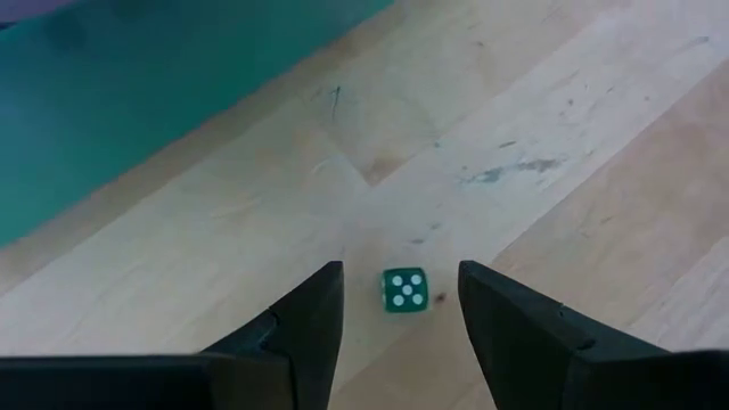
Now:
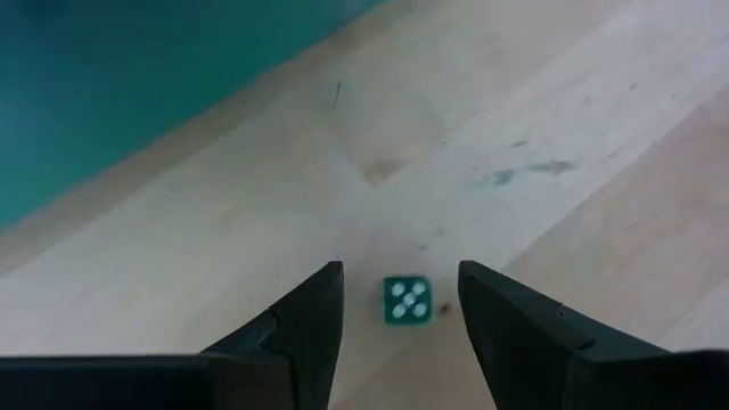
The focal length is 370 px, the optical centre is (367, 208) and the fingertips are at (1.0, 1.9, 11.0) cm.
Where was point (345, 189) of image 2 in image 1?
[345, 190]
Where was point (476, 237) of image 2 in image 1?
[468, 231]
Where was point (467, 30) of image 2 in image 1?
[458, 37]
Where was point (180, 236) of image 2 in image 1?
[189, 238]
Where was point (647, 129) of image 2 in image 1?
[624, 129]
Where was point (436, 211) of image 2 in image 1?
[431, 208]
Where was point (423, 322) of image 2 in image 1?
[420, 311]
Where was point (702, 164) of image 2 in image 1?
[673, 161]
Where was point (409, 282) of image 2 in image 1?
[407, 274]
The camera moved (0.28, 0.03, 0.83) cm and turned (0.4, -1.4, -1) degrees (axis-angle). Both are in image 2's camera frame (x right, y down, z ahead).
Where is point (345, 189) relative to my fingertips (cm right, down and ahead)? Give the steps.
In image 1: (345, 190)
Lens distortion: small
Without the rotation = (345, 190) rotated by (-0.4, 1.4, 1) degrees = (354, 192)
Disparity in x = 354 - 345 = 9 px, too small to triangulate
Depth by eye: about 12.4 cm
Right of the camera = (x - centre x) * depth / focal length = (345 - 367) * 12.4 / 370 = -0.7 cm
Down from the camera = (y - centre y) * depth / focal length = (189 - 208) * 12.4 / 370 = -0.6 cm
From the fingertips = (right, down, depth) - fingertips = (-0.7, -0.6, 12.4) - (1.0, 1.9, 11.0) = (-1.7, -2.5, 1.4) cm
Between the fingers? no
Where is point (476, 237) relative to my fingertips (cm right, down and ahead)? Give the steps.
In image 1: (468, 231)
Lens distortion: small
Without the rotation = (468, 231) rotated by (-0.4, 1.4, 1) degrees = (477, 236)
Disparity in x = 477 - 476 = 1 px, too small to triangulate
Depth by eye: about 12.1 cm
Right of the camera = (x - centre x) * depth / focal length = (476 - 367) * 12.1 / 370 = 3.6 cm
Down from the camera = (y - centre y) * depth / focal length = (237 - 208) * 12.1 / 370 = 0.9 cm
From the fingertips = (right, down, depth) - fingertips = (3.6, 0.9, 12.1) - (1.0, 1.9, 11.0) = (2.6, -1.0, 1.1) cm
Between the fingers? maybe
